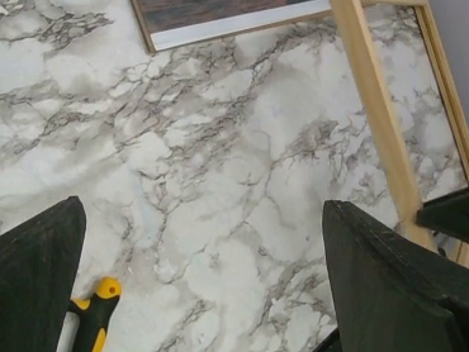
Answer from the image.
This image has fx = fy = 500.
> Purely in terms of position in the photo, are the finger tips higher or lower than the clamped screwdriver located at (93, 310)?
higher
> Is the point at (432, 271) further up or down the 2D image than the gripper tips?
down
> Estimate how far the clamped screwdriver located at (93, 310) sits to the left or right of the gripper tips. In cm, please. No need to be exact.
9cm left
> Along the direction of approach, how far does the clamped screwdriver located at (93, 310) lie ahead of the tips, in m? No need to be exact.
0.06m
